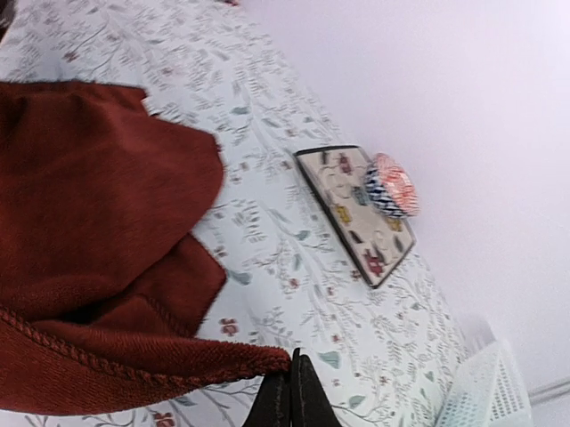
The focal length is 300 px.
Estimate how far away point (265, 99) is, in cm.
45.6
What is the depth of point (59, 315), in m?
0.143
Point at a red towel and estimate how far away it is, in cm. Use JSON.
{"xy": [109, 286], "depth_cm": 17.6}
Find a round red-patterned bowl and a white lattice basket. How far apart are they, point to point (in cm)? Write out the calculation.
Round red-patterned bowl: pixel (393, 202), depth ≈ 42.0 cm
White lattice basket: pixel (487, 393), depth ≈ 28.7 cm
Difference in the image plane ≈ 27.5 cm
Depth difference = 42.0 - 28.7 = 13.3 cm
Total distance = √(difference in the image plane² + depth difference²) = √(27.5² + 13.3²) = 30.5 cm
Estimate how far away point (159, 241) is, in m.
0.219
